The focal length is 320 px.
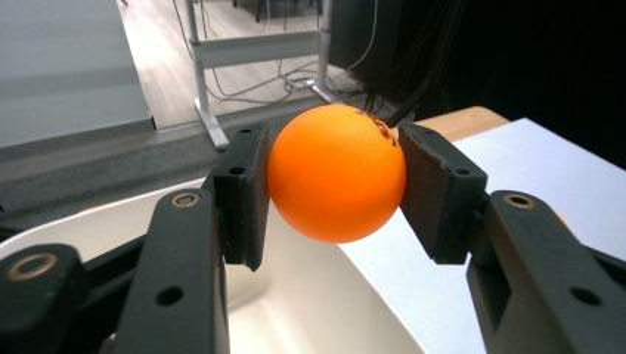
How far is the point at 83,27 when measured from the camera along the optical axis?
53.51 inches

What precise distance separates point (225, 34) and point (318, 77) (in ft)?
4.808

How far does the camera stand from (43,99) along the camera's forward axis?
56.90 inches

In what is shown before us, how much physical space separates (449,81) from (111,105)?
1712mm

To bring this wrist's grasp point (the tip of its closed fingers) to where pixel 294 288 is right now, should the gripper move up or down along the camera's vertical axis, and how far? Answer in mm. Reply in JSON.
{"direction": "down", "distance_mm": 100}

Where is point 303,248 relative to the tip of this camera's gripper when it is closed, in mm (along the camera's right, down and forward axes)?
(-11, 57, 126)

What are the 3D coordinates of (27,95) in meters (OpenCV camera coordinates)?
(-1.262, -0.364, 1.406)

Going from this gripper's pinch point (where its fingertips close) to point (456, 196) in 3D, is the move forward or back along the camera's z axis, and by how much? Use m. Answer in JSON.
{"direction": "back", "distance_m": 0.029}

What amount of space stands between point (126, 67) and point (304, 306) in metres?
1.673

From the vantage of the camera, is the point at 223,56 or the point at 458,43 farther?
the point at 223,56

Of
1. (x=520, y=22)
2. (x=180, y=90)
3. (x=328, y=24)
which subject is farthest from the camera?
(x=180, y=90)

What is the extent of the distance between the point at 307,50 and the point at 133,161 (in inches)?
46.94

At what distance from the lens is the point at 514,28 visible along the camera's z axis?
1.318 metres

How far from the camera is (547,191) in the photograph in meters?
0.481

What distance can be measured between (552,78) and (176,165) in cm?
162.7

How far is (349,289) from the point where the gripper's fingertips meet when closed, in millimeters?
112

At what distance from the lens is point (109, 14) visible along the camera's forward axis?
1381mm

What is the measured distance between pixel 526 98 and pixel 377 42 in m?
0.897

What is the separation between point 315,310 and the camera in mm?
249

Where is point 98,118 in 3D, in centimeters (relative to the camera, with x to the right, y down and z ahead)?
(-108.0, -29.5, 160.0)

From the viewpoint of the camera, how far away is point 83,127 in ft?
5.220

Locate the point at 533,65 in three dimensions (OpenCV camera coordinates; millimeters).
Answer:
(890, -450, 1279)

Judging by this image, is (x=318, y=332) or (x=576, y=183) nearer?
(x=318, y=332)

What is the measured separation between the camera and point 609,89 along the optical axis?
3.503 ft

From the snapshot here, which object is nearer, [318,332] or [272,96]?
[318,332]

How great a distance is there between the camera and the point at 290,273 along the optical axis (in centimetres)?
27.1

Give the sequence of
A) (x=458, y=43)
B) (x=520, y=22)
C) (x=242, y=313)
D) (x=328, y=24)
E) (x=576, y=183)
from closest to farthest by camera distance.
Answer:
(x=242, y=313) < (x=576, y=183) < (x=520, y=22) < (x=458, y=43) < (x=328, y=24)
